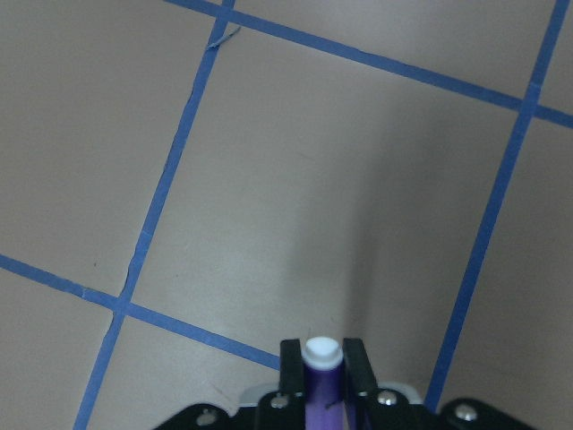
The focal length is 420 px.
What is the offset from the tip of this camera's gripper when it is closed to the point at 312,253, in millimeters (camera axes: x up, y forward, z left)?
(30, 152, -5)

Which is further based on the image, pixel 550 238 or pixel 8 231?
pixel 8 231

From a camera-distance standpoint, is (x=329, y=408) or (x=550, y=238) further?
(x=550, y=238)

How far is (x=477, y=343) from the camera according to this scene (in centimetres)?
30.4

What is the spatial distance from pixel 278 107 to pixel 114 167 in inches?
5.37

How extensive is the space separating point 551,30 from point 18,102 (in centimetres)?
41.5

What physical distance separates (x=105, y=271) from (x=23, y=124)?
0.443 feet

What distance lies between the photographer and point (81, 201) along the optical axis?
32.4cm

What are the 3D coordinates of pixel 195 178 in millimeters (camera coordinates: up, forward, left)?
(29, 320, 72)

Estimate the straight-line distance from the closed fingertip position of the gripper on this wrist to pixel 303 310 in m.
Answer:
0.151

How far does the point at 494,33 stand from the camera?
312 mm

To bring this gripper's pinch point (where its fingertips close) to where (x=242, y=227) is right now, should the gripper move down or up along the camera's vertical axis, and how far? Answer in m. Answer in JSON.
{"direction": "up", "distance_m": 0.050}

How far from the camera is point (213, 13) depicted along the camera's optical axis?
0.324m

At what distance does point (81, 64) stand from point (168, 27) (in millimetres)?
76

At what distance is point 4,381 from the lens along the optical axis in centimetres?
32.1

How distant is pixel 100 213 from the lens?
0.322 metres

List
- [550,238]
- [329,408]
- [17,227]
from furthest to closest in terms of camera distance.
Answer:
[17,227]
[550,238]
[329,408]

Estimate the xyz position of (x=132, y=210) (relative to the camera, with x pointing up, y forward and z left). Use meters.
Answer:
(0.005, 0.321, 0.121)

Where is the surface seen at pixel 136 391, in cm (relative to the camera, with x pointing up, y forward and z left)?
(-13.3, 31.5, 11.6)

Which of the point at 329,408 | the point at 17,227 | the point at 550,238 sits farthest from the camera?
the point at 17,227

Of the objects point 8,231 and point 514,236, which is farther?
point 8,231

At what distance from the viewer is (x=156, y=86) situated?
1.063 ft

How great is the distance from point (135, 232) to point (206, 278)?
0.066 meters

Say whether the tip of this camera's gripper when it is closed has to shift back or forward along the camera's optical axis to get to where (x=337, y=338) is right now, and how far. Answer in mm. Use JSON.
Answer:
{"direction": "forward", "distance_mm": 149}

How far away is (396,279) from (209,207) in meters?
0.151

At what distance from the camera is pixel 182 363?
0.314 meters

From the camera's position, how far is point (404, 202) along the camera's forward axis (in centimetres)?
31.0
